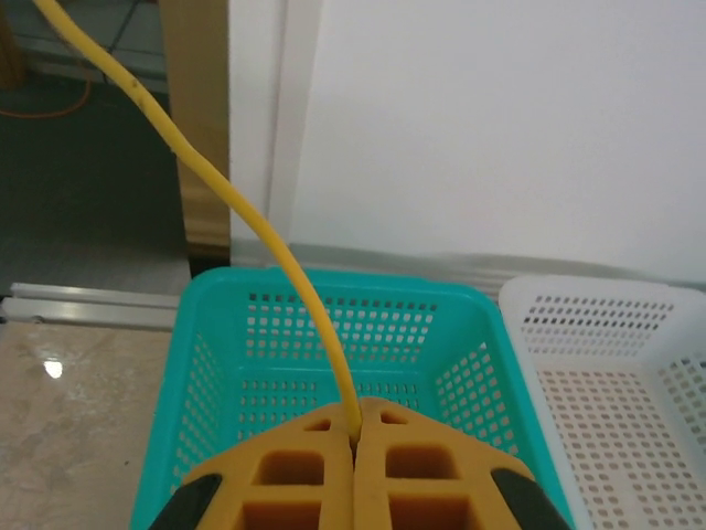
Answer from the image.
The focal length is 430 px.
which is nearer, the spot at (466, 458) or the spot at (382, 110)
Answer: the spot at (466, 458)
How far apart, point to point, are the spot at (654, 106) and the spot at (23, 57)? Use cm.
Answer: approx. 211.6 cm
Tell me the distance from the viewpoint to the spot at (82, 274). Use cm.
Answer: approx. 119.0 cm
